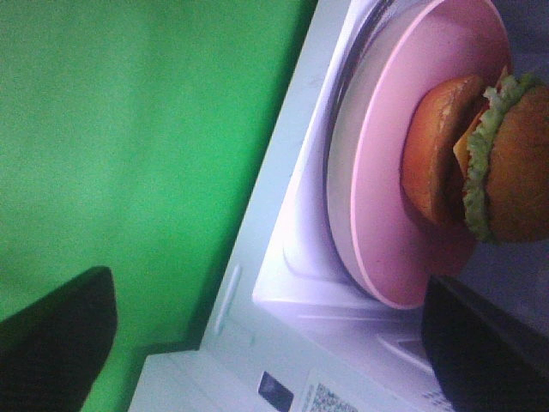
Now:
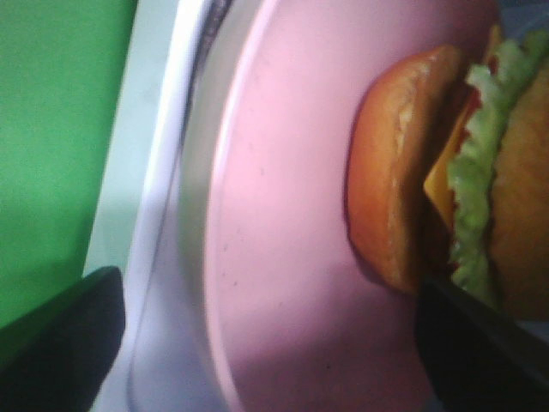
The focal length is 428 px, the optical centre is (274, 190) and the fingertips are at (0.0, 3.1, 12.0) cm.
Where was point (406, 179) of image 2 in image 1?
[442, 147]
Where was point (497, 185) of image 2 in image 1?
[494, 151]
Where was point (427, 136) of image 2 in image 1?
[457, 125]
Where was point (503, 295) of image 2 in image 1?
[491, 217]
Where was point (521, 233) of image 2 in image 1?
[504, 177]
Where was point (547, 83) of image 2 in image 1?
[527, 100]
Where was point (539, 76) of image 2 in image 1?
[523, 97]
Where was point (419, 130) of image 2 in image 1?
[453, 121]
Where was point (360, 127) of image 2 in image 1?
[417, 115]
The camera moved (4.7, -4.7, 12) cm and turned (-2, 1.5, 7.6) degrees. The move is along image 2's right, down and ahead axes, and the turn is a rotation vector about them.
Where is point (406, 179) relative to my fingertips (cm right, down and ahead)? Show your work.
Same point in image 1: (442, 147)
Lens distortion: small
Corrected for the turn = (442, 147) rotated by (2, -1.5, -7.6) degrees = (422, 111)
Parallax in y = 111 - 179 = -68 px
Pixels from centre = 111 - 190 = -79 px
Depth = (focal length * move down - pixels from centre * move ahead) / parallax = (428 * (-4.7) - (-79) * 12) / (-68) = (-2011.6 - (-948)) / (-68) = -1063.6 / (-68) = 15.6 cm
Right of the camera = (x - centre x) * depth / focal length = (406 - 274) * 15.6 / 428 = 4.8 cm
Down from the camera = (y - centre y) * depth / focal length = (179 - 190) * 15.6 / 428 = -0.4 cm
Offset = (right, down, depth) - fingertips = (4.8, -0.4, 15.6) - (0.0, 3.1, 12.0) = (4.8, -3.5, 3.6) cm
Would the fingertips close on that exact spot? no
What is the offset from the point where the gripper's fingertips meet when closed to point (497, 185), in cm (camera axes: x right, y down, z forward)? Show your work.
Same point in image 1: (494, 151)
Lens distortion: small
Corrected for the turn = (494, 151) rotated by (2, -1.5, -7.6) degrees = (473, 109)
Parallax in y = 109 - 185 = -76 px
Pixels from centre = 109 - 190 = -81 px
Depth = (focal length * move down - pixels from centre * move ahead) / parallax = (428 * (-4.7) - (-81) * 12) / (-76) = (-2011.6 - (-972)) / (-76) = -1039.6 / (-76) = 13.7 cm
Right of the camera = (x - centre x) * depth / focal length = (497 - 274) * 13.7 / 428 = 7.1 cm
Down from the camera = (y - centre y) * depth / focal length = (185 - 190) * 13.7 / 428 = -0.2 cm
Offset = (right, down, depth) - fingertips = (7.1, -0.2, 13.7) - (0.0, 3.1, 12.0) = (7.1, -3.3, 1.7) cm
Would the fingertips close on that exact spot? no
